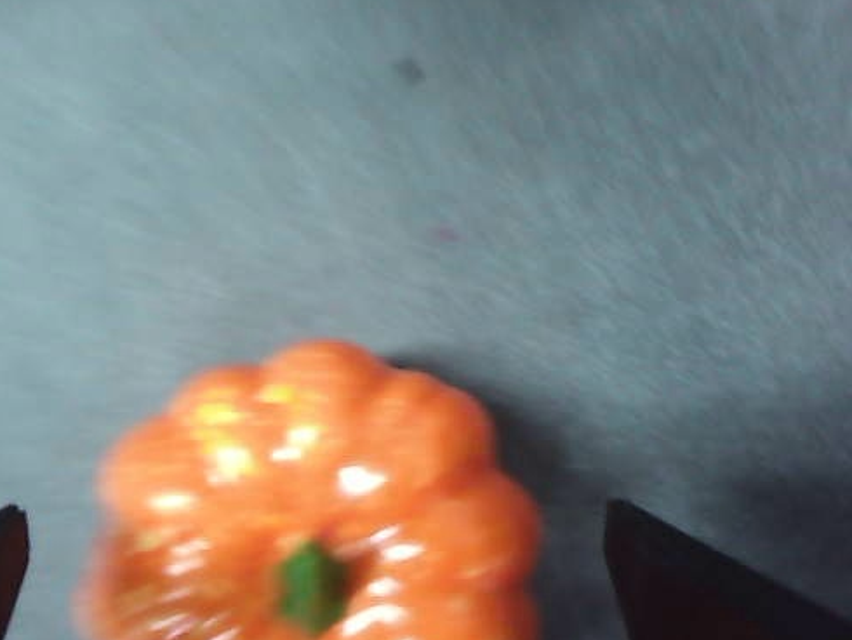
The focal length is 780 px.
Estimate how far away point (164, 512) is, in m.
0.136
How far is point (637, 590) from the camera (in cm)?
11.0
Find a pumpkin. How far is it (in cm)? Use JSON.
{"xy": [310, 552], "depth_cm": 12.8}
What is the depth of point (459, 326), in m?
0.184
